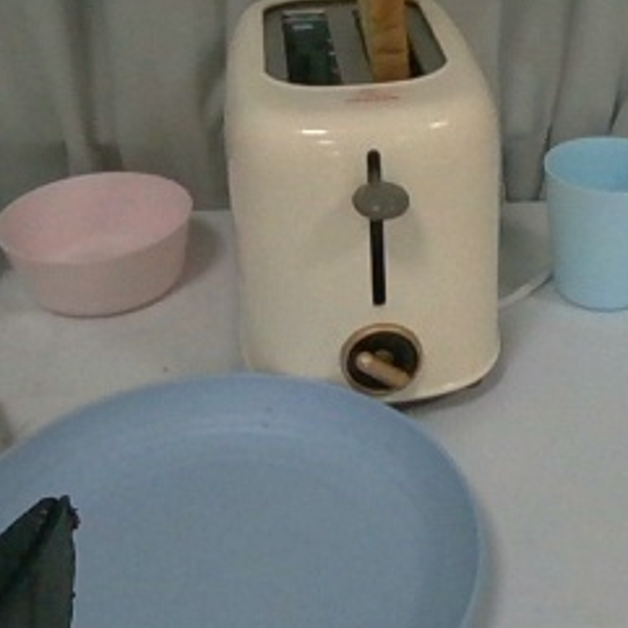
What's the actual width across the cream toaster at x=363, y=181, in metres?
It's about 0.127 metres across.

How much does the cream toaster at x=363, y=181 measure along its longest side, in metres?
It's 0.181 metres long.

